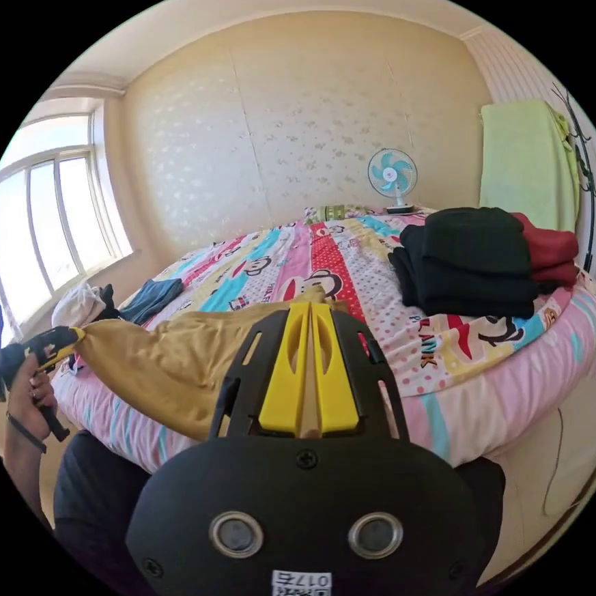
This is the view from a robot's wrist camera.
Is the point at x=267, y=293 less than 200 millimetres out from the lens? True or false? False.
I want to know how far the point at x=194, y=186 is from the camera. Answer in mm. 1374 millimetres.
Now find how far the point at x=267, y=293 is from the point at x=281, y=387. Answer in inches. 17.7 inches.
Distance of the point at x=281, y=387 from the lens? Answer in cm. 6.8 centimetres.
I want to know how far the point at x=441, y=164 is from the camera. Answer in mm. 1015 millimetres.
